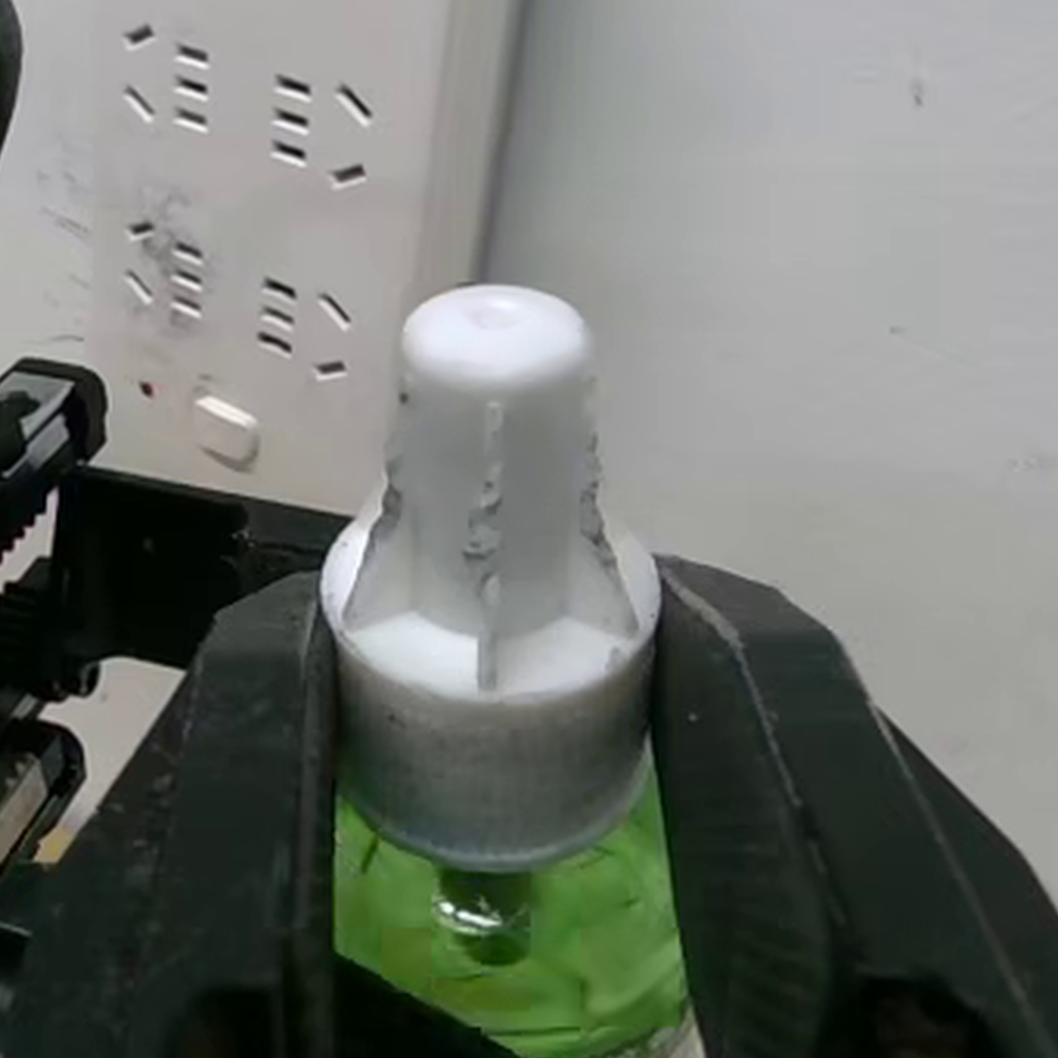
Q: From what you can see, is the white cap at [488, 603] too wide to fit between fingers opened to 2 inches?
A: No
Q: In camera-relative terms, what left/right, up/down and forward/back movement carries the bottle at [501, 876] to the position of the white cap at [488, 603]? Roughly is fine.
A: Left 0 inches, then up 1 inch, then back 1 inch
